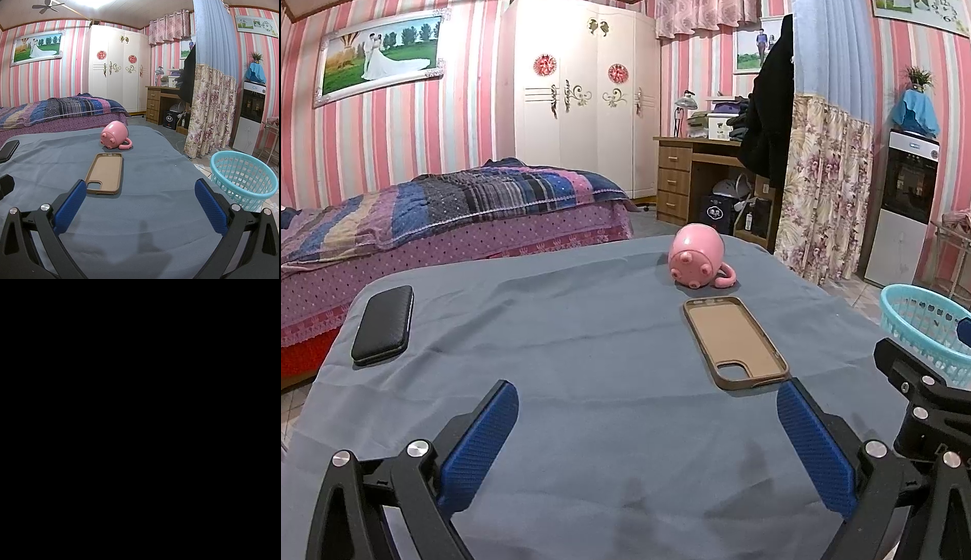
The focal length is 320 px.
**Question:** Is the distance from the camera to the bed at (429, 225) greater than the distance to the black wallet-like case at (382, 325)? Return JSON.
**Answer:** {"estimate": true}

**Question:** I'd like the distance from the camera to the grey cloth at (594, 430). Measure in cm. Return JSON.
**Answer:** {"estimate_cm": 21.8}

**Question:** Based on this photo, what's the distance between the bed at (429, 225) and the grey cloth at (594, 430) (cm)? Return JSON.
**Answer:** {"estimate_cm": 105.3}

